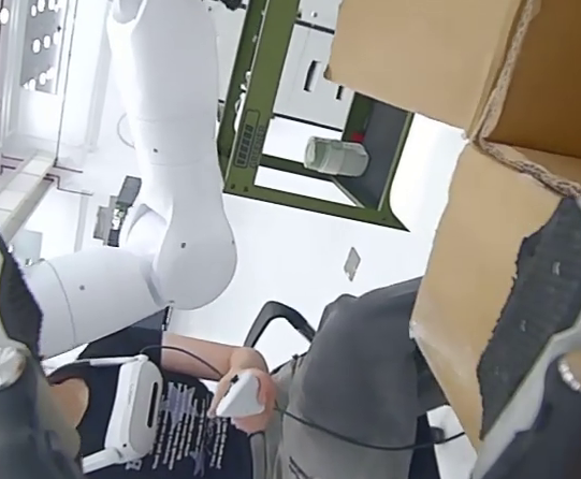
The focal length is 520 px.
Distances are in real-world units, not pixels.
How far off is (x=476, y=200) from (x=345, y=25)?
0.502 ft

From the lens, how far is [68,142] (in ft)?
19.999

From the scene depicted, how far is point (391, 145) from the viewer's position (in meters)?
1.131

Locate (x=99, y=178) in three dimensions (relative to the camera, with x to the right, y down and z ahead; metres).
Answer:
(-2.415, -0.753, 6.257)

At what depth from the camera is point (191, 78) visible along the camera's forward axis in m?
0.424

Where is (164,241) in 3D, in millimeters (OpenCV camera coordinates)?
(-125, 1, 494)

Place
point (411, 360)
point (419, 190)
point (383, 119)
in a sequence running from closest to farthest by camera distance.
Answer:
point (419, 190) → point (411, 360) → point (383, 119)

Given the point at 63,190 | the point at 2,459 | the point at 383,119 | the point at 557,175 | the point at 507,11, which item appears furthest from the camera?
the point at 63,190

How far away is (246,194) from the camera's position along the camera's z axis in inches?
38.50

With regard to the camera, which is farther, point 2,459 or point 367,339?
point 367,339

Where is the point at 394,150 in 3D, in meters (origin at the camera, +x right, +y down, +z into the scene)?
(0.218, -0.195, 1.116)

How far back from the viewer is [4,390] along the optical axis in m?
0.077

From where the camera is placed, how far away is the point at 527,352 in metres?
0.082

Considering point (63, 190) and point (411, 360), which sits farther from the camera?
point (63, 190)

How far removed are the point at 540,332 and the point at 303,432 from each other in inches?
30.65

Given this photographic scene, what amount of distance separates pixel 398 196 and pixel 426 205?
8.0cm

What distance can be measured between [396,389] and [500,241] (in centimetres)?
56.4

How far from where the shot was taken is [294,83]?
205.6cm

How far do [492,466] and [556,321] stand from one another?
25mm

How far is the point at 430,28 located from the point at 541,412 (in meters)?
0.267

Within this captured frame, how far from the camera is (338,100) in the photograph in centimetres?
213.6

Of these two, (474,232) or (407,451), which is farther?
(407,451)

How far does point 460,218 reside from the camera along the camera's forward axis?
10.49 inches
